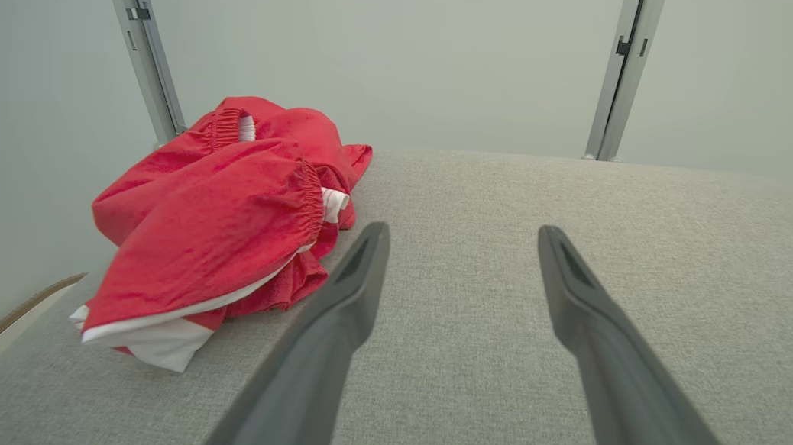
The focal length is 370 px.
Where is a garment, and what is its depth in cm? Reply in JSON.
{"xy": [223, 216], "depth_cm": 19.8}
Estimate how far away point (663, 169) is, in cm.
50.5
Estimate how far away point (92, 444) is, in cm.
18.5
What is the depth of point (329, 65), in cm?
81.4
